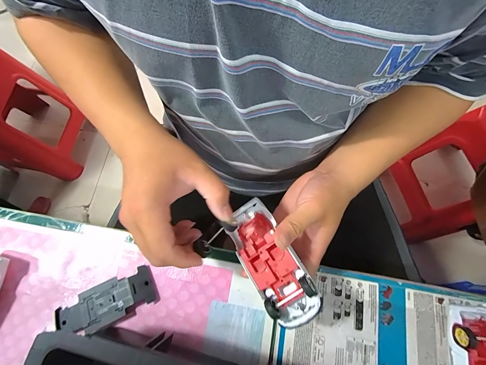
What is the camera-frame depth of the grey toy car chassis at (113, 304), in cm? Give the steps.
Opposite edges: (56, 328), (155, 281)
Actual span across the line of sight ≈ 13.9 cm
Span in the image = sqrt((155 - 56)^2 + (328 - 281)^2) = 110 px
Focal length ≈ 240 px
Depth = focal length * actual span / span in the image = 240 * 13.9 / 110 = 30.3 cm
